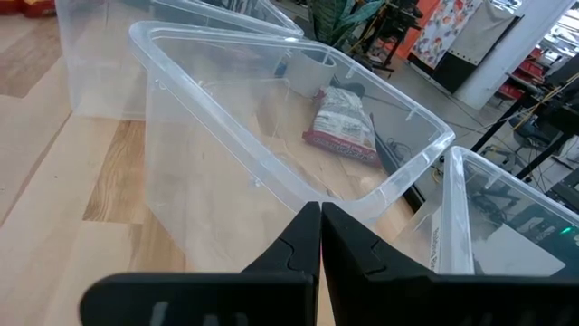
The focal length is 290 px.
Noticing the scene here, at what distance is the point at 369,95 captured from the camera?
0.346 metres

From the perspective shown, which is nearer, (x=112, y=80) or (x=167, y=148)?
(x=167, y=148)

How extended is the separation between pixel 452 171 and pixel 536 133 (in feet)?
11.001

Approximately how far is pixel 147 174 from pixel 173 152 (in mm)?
50

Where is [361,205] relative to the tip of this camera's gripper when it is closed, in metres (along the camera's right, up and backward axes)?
(0.022, -0.001, -0.034)

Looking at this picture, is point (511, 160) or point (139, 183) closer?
point (139, 183)

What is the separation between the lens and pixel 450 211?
177 mm

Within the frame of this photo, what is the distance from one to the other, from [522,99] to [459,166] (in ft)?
10.727

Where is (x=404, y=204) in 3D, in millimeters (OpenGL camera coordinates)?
(165, -58, -437)

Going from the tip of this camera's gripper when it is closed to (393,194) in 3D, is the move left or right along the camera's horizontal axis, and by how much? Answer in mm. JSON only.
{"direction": "right", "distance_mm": 46}

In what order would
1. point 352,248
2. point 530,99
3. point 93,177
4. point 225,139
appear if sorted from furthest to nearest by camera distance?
point 530,99
point 93,177
point 225,139
point 352,248

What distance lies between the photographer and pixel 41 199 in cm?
22.4

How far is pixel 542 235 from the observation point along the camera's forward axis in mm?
267

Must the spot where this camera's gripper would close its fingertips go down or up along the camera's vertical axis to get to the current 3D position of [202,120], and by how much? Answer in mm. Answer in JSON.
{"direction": "up", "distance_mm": 41}

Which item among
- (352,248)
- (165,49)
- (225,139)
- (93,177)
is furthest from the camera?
(93,177)

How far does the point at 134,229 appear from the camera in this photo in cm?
23.7

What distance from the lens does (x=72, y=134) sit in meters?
0.284

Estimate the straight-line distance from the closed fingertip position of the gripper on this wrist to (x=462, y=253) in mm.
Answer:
92

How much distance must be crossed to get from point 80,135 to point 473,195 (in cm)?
38.2

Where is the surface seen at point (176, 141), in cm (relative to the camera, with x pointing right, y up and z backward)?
(-8.0, 1.6, -19.9)

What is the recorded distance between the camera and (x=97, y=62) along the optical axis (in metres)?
0.284

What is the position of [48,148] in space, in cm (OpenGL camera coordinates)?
(-22.2, 1.5, -26.1)

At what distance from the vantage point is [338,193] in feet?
1.293

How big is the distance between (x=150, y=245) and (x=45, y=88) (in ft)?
0.762

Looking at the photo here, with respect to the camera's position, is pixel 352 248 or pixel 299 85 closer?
pixel 352 248

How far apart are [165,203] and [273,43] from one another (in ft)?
0.593

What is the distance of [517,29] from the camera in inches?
199.49
